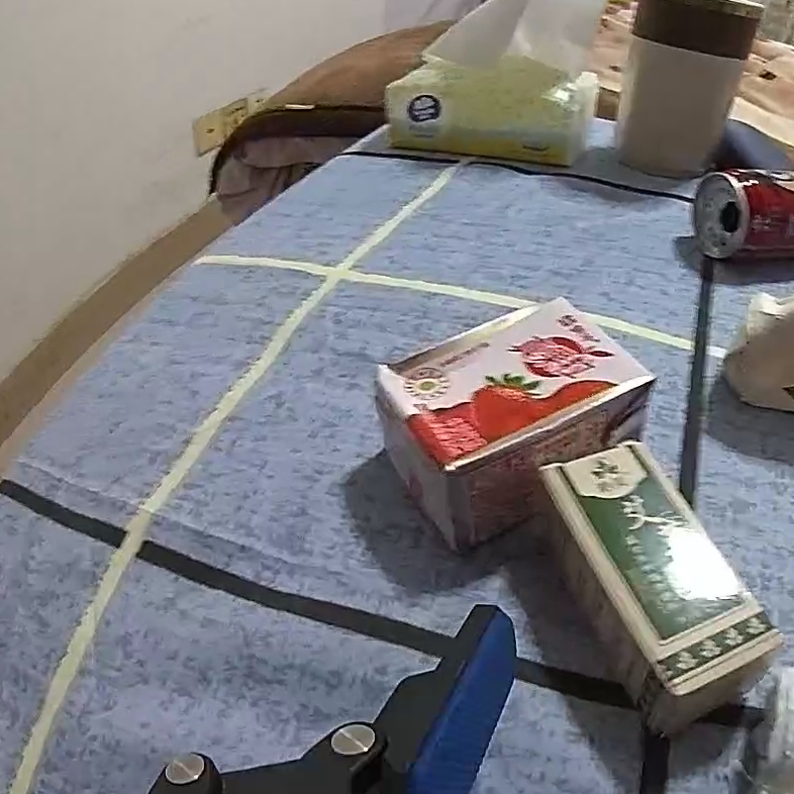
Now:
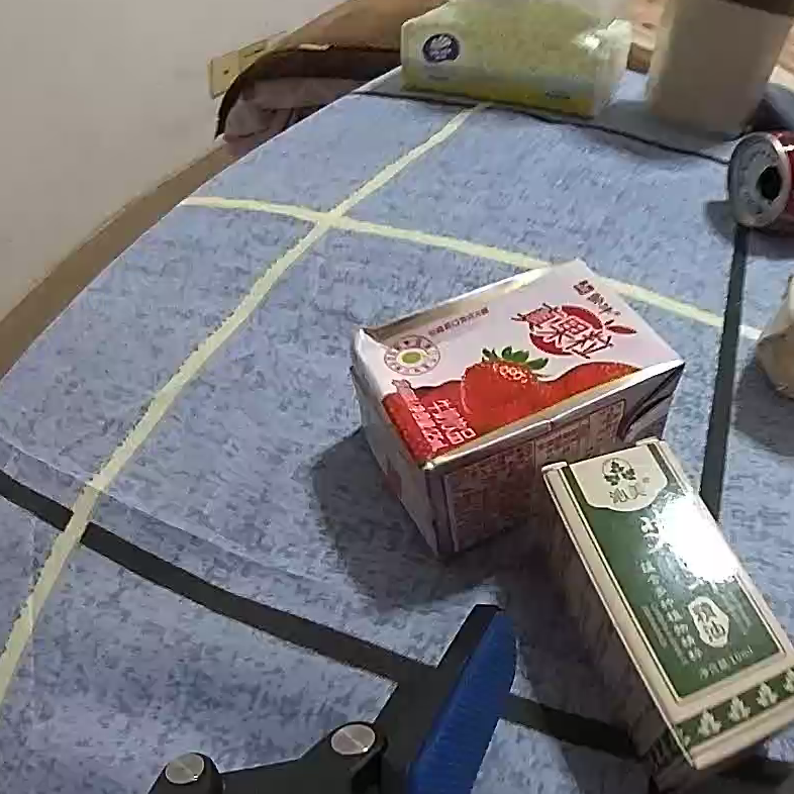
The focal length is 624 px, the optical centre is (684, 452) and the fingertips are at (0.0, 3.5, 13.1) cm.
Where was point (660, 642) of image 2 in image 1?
[642, 598]
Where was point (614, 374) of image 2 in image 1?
[596, 389]
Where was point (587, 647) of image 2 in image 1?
[584, 614]
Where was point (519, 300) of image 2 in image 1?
[513, 334]
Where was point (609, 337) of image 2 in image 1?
[591, 360]
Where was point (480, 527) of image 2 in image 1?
[492, 523]
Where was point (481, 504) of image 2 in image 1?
[492, 501]
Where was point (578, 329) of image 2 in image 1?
[564, 356]
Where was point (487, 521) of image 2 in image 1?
[497, 518]
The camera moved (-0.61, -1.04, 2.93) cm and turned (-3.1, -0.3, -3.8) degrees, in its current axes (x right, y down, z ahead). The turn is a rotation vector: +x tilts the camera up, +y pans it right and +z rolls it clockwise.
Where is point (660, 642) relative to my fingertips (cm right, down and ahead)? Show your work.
In image 1: (642, 598)
Lens distortion: small
With the camera's turn undone = (642, 598) rotated by (3.1, 0.3, 3.8) degrees = (637, 560)
Disparity in y = 560 − 642 = -82 px
Pixels from centre = 560 − 452 = 108 px
Depth = (focal length × move down − pixels from centre × move ahead) / disparity = (624 × (-1.04) − 108 × 2.93) / (-82) = (-648.96 − 316.44) / (-82) = -965.4 / (-82) = 11.8 cm
Right of the camera = (x − centre x) × depth / focal length = (660 − 684) × 11.8 / 624 = -0.5 cm
Down from the camera = (y − centre y) × depth / focal length = (642 − 452) × 11.8 / 624 = 3.6 cm
From the fingertips = (right, down, depth) − fingertips = (-0.5, 3.6, 11.8) − (0.0, 3.5, 13.1) = (-0.5, 0.1, -1.3) cm
Between the fingers? yes
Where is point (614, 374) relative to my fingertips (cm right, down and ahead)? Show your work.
In image 1: (596, 389)
Lens distortion: small
With the camera's turn undone = (596, 389) rotated by (3.1, 0.3, 3.8) degrees = (604, 349)
Disparity in y = 349 − 374 = -25 px
Pixels from centre = 349 − 452 = -103 px
Depth = (focal length × move down − pixels from centre × move ahead) / disparity = (624 × (-1.04) − (-103) × 2.93) / (-25) = (-648.96 − (-301.79)) / (-25) = -347.17 / (-25) = 13.9 cm
Right of the camera = (x − centre x) × depth / focal length = (614 − 684) × 13.9 / 624 = -1.6 cm
Down from the camera = (y − centre y) × depth / focal length = (374 − 452) × 13.9 / 624 = -1.7 cm
From the fingertips = (right, down, depth) − fingertips = (-1.6, -1.7, 13.9) − (0.0, 3.5, 13.1) = (-1.6, -5.2, 0.8) cm
Between the fingers? no
